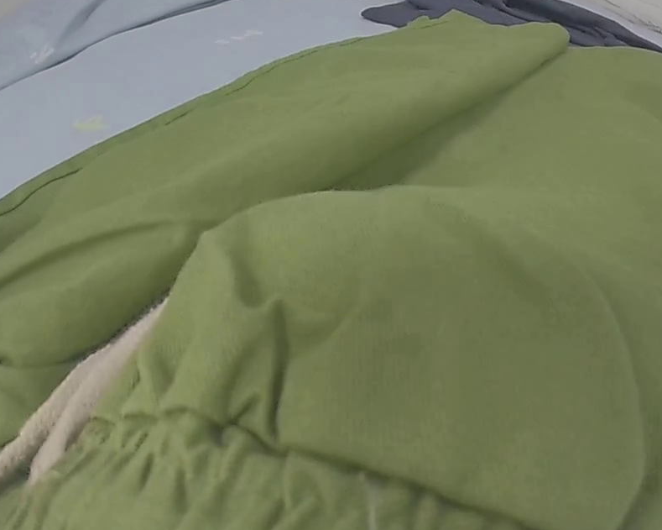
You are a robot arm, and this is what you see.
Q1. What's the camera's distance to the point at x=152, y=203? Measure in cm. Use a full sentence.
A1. The camera sees the point at x=152, y=203 at a depth of 14 cm.

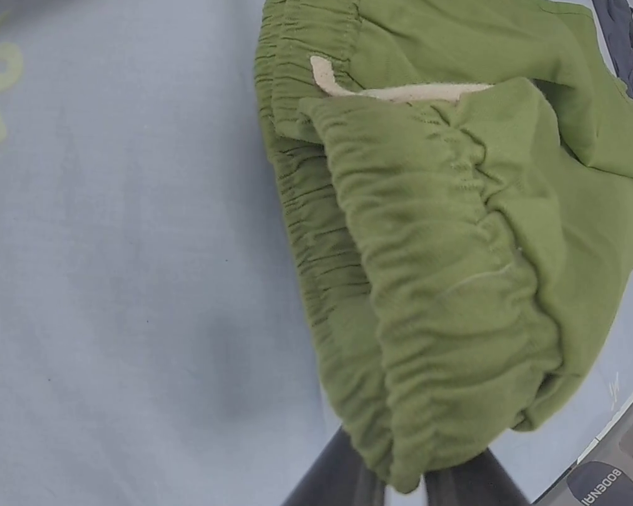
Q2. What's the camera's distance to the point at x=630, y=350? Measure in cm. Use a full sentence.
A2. The camera sees the point at x=630, y=350 at a depth of 27 cm.

